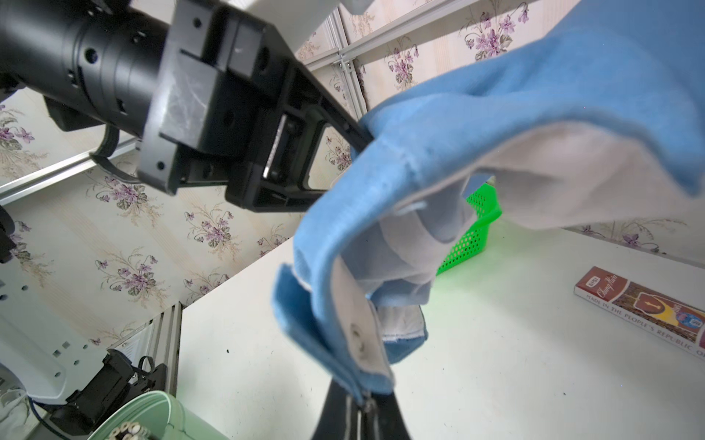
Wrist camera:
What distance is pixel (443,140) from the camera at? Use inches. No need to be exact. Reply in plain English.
The distance from the camera to pixel (443,140) is 3 inches.
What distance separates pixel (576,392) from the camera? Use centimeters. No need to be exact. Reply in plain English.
Along the camera's viewing axis, pixel (576,392) is 27 centimeters out.
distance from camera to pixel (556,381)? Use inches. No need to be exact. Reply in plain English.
From the viewpoint of this photo, pixel (556,381) is 11 inches away.
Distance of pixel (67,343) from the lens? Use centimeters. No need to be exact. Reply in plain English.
Along the camera's viewing axis, pixel (67,343) is 35 centimeters out.
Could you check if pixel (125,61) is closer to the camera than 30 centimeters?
Yes
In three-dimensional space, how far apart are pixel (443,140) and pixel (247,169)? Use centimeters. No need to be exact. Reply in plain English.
A string stretched from pixel (443,140) to pixel (247,169) would measure 8 centimeters.
